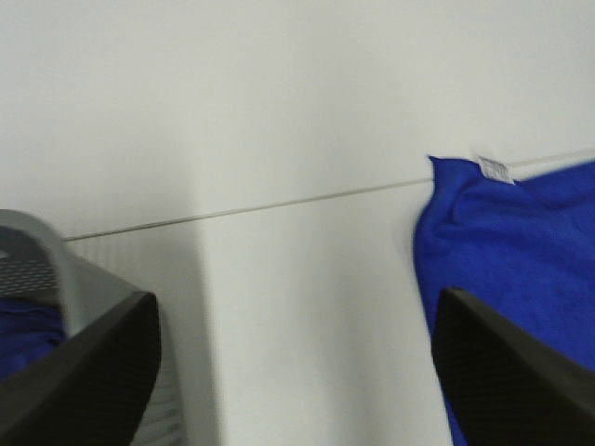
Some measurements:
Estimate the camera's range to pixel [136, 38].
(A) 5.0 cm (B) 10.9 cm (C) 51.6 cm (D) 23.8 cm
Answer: C
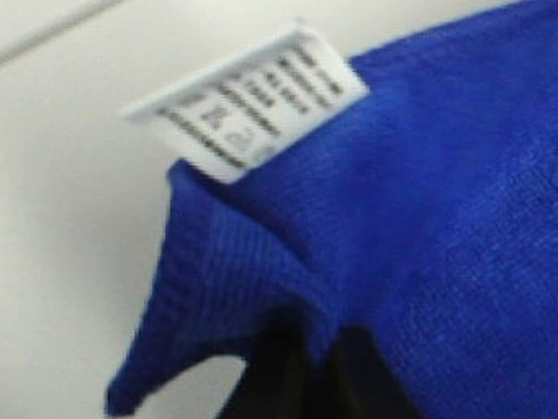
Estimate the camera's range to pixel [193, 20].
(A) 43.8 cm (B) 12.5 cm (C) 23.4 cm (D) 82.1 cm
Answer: C
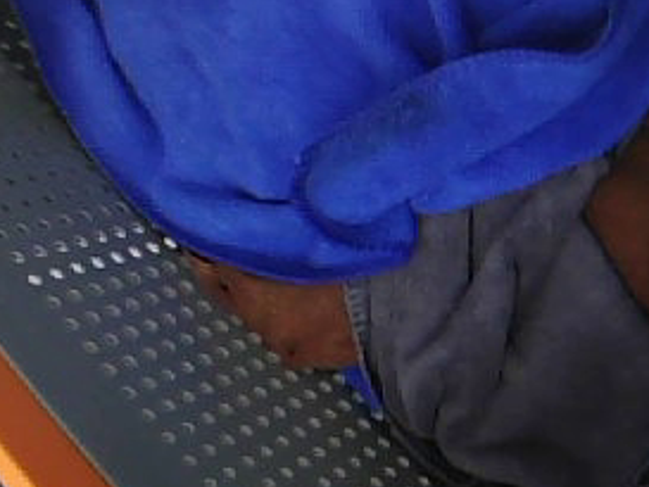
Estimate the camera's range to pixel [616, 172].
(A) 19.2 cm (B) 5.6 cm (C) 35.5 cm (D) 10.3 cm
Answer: C
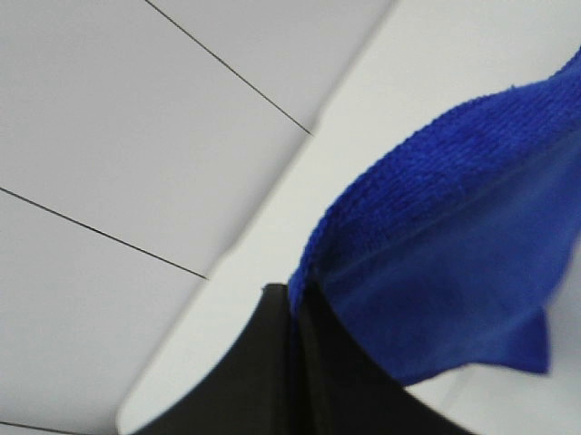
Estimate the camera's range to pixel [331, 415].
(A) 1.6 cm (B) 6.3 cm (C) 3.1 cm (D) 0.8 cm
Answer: B
